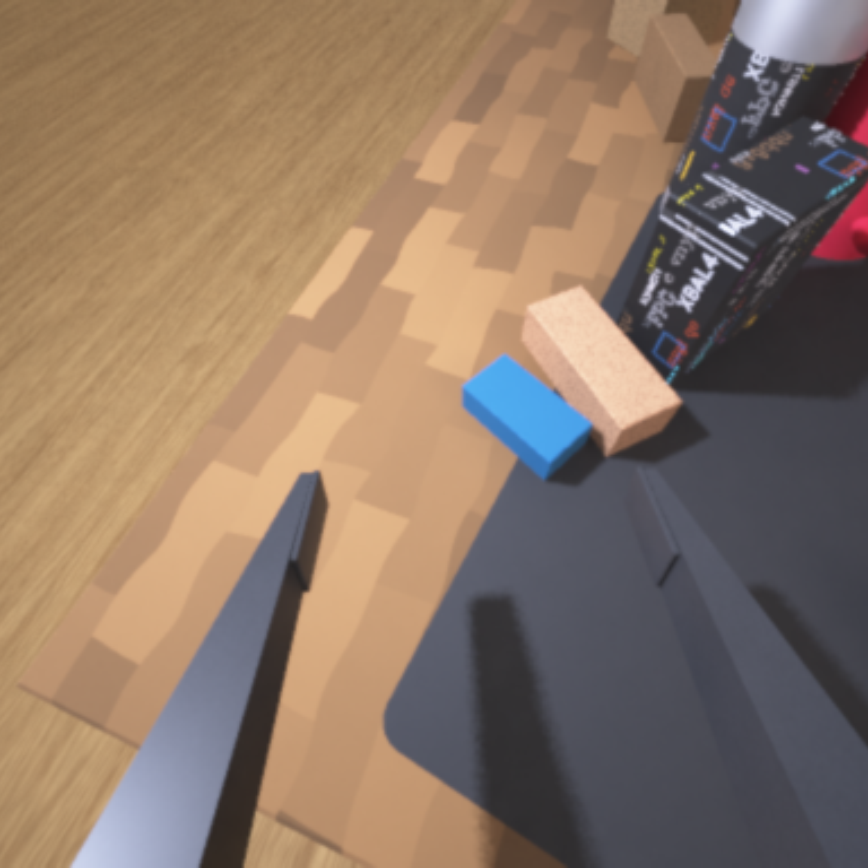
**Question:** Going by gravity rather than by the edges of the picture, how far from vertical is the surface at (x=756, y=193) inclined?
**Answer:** 90 deg

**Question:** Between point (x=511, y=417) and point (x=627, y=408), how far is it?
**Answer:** 5 cm

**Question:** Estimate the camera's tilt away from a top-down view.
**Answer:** 30 deg

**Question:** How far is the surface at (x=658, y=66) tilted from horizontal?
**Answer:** 90 deg

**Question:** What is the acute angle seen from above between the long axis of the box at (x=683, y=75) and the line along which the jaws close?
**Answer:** 89 deg

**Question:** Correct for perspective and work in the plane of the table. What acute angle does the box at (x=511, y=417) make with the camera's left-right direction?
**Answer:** 49 deg

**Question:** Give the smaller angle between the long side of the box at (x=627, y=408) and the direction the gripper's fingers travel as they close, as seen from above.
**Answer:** 65 deg

